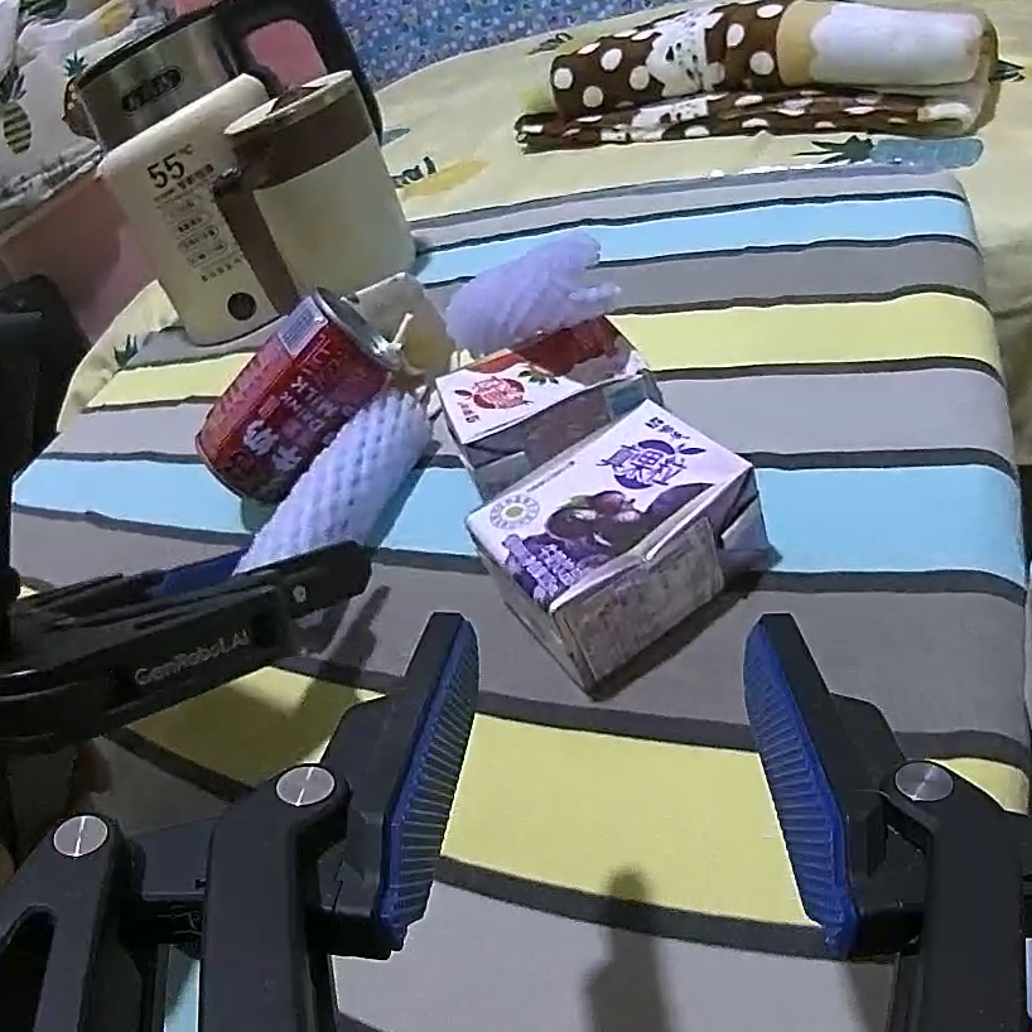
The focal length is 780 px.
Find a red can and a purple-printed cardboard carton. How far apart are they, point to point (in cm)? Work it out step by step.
Red can: at (323, 362), depth ≈ 29.2 cm
Purple-printed cardboard carton: at (632, 526), depth ≈ 20.6 cm
Offset in the image plane ≈ 12.9 cm
Depth offset = 29.2 − 20.6 = 8.6 cm
Distance = √(offset in the image plane² + depth offset²) = √(12.9² + 8.6²) = 15.5 cm
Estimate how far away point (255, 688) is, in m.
0.242
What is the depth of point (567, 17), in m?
1.349
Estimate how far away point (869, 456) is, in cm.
24.9
